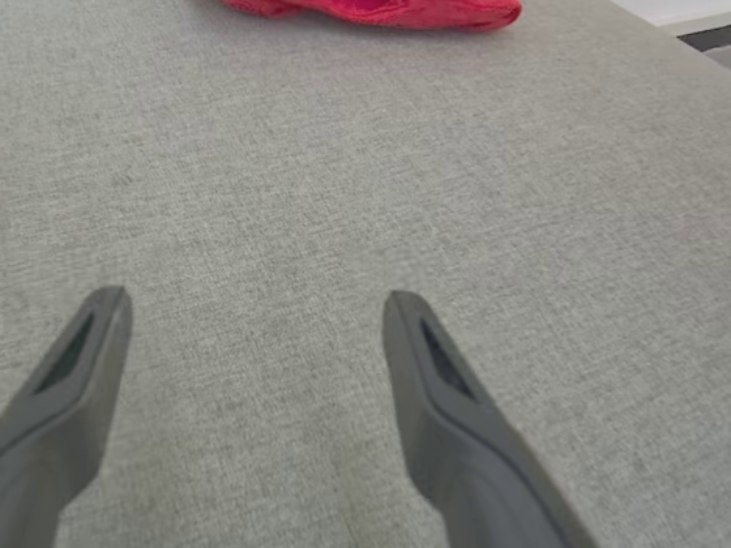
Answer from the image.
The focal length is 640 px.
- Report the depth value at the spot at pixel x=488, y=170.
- about 22.9 cm
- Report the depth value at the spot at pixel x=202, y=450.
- about 15.4 cm
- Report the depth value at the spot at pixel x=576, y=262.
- about 20.8 cm
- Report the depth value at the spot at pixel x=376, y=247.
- about 20.0 cm
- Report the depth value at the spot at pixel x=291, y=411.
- about 16.3 cm
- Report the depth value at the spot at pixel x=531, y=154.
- about 23.8 cm
